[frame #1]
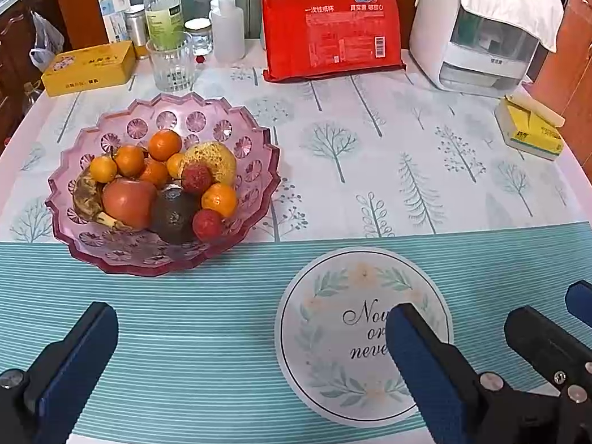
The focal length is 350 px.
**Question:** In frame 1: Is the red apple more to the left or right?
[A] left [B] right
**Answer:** [A] left

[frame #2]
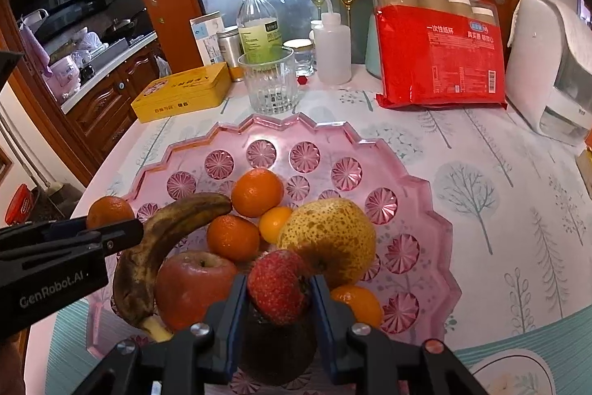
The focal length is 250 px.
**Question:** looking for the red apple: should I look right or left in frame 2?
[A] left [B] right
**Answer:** [A] left

